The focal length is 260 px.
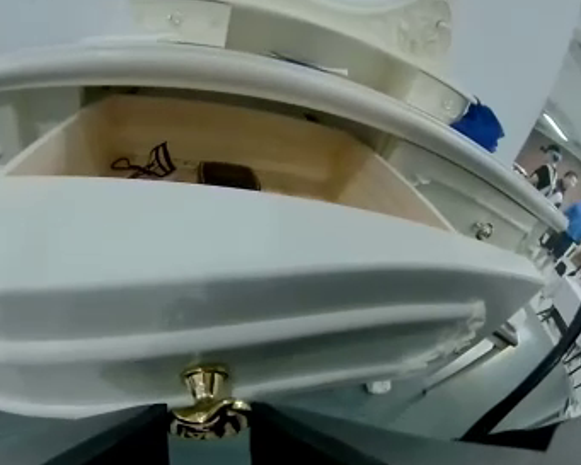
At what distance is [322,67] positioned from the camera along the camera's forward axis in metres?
0.571

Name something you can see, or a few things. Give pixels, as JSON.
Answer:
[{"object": "gold knob", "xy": [208, 401]}]

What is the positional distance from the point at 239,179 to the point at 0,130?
265mm

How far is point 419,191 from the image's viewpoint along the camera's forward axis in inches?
13.61

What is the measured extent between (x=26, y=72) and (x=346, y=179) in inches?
13.69

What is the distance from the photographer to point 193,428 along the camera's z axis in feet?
0.232

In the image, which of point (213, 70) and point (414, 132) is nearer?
point (213, 70)

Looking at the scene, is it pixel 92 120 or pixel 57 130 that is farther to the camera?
pixel 92 120

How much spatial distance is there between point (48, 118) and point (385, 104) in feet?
1.052

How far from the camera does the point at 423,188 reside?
0.343 m

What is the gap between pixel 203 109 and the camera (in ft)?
0.839

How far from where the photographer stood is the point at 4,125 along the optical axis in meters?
0.152

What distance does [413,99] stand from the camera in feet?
1.823

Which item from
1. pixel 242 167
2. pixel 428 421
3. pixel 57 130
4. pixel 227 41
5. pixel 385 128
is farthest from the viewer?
pixel 428 421

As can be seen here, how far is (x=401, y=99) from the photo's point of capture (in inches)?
22.22

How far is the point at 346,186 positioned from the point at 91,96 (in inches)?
11.82

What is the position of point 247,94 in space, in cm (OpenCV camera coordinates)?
(-3.0, -11.8, 21.1)

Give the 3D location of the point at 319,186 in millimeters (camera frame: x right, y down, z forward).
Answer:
(38, -60, 350)
